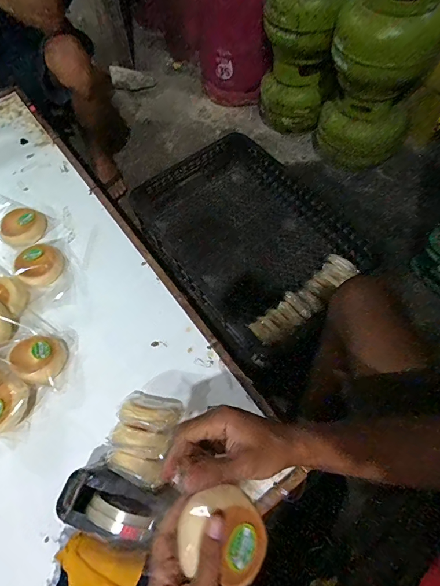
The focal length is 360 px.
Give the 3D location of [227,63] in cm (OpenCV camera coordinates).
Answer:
(2.7, -79.9, 125.7)

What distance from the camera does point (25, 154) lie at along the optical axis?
89.6 cm

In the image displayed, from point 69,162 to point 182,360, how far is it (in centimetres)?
57.4

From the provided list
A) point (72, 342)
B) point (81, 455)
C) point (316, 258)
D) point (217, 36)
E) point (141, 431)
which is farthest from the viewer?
point (217, 36)

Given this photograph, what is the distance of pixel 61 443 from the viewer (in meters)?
0.610

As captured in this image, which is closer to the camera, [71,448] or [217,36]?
[71,448]

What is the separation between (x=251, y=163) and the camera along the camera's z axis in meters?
1.068

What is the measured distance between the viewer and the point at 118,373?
2.196 ft

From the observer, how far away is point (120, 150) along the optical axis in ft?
4.098

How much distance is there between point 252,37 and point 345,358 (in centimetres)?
106.8

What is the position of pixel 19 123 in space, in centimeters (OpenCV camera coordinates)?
(-52.2, -44.2, 94.3)

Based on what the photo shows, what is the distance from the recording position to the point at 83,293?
724 millimetres

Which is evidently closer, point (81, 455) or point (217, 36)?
point (81, 455)

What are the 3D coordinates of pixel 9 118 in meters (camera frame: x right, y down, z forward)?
(-0.556, -0.462, 0.955)

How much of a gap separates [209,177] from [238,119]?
0.493m

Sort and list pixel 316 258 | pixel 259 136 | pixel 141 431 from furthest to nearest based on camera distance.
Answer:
pixel 259 136 > pixel 316 258 > pixel 141 431

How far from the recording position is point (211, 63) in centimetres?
136.7

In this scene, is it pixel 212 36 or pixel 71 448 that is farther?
pixel 212 36

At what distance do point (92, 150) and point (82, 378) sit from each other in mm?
838

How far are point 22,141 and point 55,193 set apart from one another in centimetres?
20.8

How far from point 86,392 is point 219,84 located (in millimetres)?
1300

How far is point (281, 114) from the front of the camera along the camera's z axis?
1.221m

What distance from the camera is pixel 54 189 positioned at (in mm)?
846
